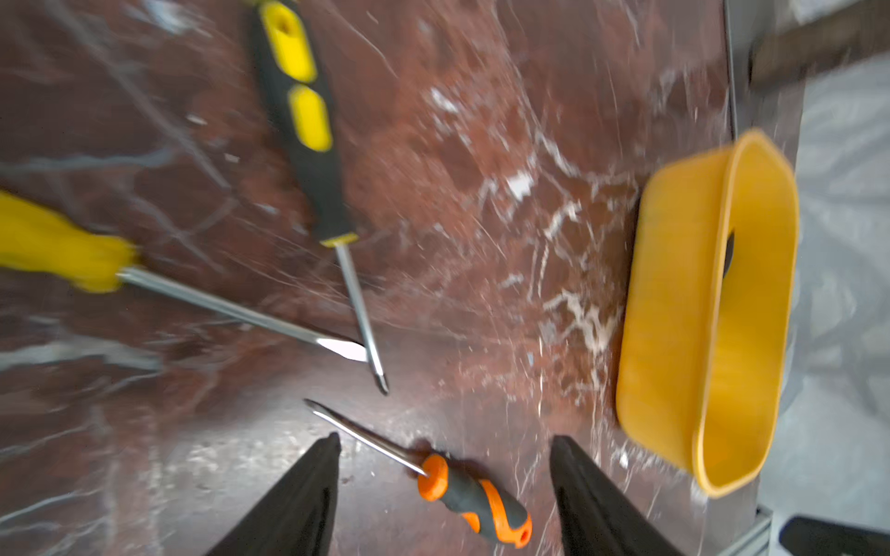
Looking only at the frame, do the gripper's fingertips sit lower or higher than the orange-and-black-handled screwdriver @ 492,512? higher
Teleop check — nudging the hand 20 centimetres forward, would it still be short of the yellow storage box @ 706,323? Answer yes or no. no
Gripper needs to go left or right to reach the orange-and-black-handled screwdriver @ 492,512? right
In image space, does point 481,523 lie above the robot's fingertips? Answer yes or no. no
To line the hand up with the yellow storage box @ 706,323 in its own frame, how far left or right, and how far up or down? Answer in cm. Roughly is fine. right: 17 centimetres and down: 3 centimetres
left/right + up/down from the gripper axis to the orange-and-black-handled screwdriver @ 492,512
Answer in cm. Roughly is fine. right: 3 centimetres and down: 10 centimetres
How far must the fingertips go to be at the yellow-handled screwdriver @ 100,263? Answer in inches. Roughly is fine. about 5 inches
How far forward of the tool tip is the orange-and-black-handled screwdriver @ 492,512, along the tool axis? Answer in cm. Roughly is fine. about 3 centimetres
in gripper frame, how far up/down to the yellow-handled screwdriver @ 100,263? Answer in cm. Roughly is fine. up: 5 centimetres
